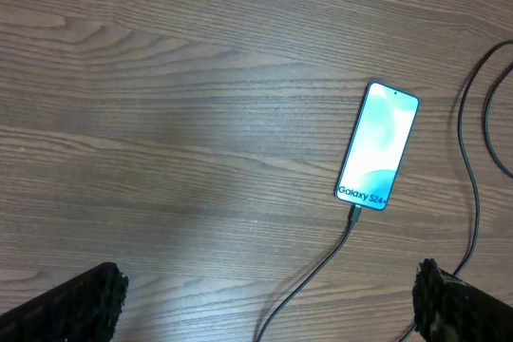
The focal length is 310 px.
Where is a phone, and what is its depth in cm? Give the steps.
Pixel: (389, 105)
Edges: (359, 204), (395, 89)
Apparent size = sqrt((395 - 359)**2 + (204 - 89)**2) = 121 px
Actual size ~ 15.6 cm
Depth = focal length * actual size / apparent size = 310 * 15.6 / 121 = 40.0 cm
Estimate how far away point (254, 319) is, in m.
0.41
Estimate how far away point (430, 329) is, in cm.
9.0
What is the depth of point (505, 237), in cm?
47.1
